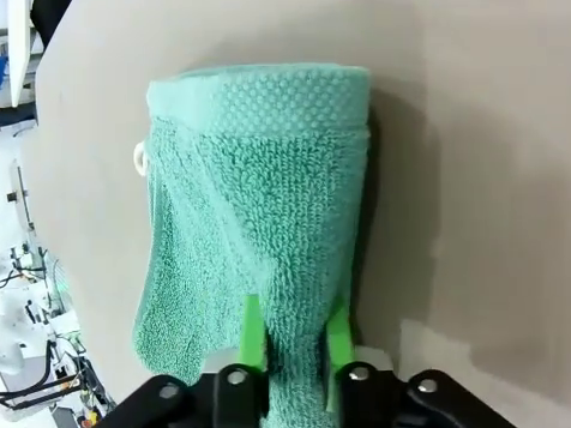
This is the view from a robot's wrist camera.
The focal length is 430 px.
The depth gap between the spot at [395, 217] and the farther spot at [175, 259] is 6 centimeters.
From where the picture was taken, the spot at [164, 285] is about 22 centimeters away.
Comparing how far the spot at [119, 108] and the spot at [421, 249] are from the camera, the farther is the spot at [119, 108].
